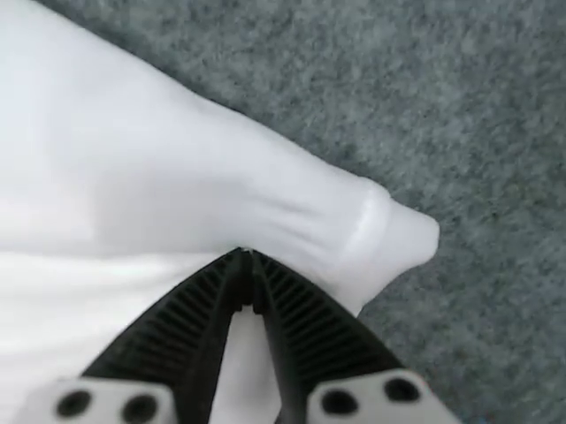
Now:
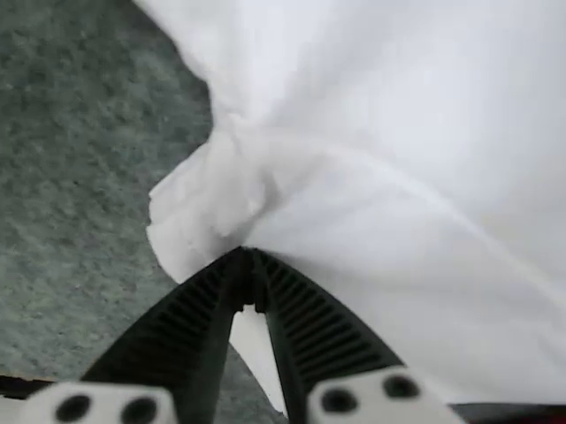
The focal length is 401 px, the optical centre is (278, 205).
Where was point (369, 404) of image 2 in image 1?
moved
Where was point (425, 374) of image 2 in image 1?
out of view
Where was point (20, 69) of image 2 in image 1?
out of view
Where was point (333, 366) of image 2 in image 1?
on the gripper
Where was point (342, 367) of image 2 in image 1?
on the gripper
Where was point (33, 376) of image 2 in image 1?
out of view
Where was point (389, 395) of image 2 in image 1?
on the gripper
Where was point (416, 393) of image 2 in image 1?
on the gripper
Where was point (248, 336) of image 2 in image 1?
out of view
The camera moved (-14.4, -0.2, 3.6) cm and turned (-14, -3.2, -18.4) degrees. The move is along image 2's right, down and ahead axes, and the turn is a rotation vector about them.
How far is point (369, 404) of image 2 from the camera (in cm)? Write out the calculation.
Same point in image 1: it moved, so can't triangulate
Depth ≈ 7.2 cm
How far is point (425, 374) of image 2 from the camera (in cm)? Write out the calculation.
Same point in image 1: out of view, so can't triangulate
Depth ≈ 13.9 cm
